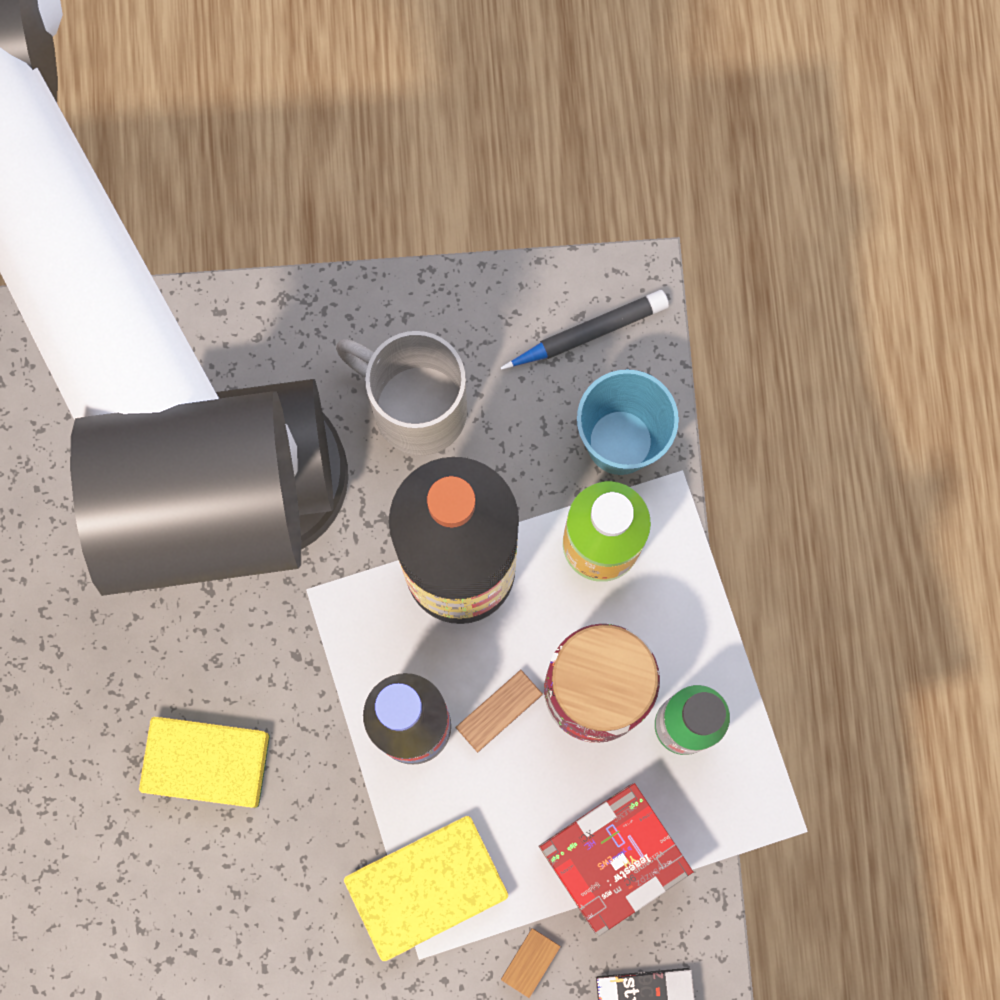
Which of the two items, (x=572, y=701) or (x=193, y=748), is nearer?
(x=572, y=701)

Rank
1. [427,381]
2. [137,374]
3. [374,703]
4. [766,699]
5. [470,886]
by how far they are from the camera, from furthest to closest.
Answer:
[766,699]
[427,381]
[470,886]
[374,703]
[137,374]

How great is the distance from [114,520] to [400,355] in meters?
0.49

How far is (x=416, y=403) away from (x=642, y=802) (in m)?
0.37

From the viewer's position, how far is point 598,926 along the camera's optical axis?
135.6 cm

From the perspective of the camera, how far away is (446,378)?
1496mm

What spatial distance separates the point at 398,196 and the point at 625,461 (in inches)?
31.12

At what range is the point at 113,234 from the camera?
3.592 ft

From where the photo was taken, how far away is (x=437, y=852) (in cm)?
140.3

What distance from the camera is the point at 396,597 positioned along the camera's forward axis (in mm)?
1466

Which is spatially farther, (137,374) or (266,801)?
(266,801)

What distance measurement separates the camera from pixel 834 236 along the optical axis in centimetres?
216.2

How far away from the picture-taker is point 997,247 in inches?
85.04

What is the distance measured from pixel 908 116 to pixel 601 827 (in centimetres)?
115.3

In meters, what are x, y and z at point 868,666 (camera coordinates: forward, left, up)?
(2.072, -0.415, -0.187)

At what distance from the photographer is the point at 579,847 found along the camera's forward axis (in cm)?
136.6

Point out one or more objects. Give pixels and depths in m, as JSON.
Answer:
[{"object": "marker", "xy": [593, 328], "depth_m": 1.491}, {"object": "block", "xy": [499, 711], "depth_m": 1.433}]

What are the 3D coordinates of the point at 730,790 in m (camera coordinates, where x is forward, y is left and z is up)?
(1.440, -0.180, -0.227)
